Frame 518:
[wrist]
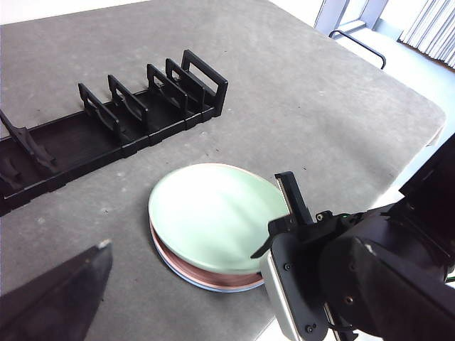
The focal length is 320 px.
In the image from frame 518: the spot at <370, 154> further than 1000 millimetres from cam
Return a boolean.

False

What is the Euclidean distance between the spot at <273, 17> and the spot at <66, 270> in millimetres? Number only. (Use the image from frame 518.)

1077

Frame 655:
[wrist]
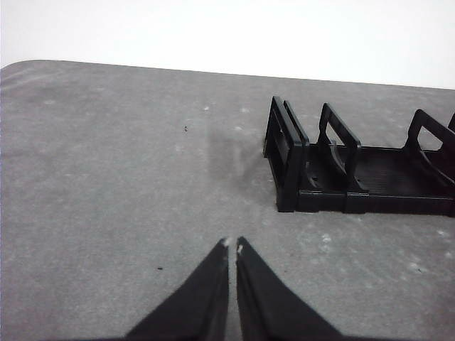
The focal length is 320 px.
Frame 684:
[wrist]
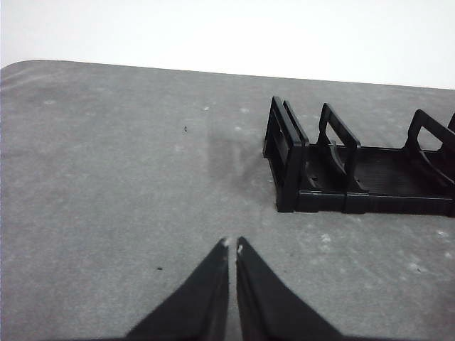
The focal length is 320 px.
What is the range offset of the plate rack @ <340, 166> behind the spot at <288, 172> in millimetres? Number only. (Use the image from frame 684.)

55

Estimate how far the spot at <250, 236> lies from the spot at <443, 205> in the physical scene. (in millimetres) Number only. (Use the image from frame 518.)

288

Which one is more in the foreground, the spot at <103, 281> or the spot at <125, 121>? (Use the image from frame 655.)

spot at <103, 281>

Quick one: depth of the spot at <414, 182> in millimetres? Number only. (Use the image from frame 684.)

391

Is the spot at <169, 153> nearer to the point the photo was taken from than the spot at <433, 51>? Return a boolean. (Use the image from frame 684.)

True

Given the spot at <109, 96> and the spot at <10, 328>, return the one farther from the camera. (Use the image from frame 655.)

spot at <109, 96>

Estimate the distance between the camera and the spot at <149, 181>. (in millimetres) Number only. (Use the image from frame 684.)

350

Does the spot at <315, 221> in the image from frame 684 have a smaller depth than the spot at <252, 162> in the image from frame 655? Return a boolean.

True

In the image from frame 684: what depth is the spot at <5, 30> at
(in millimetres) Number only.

637

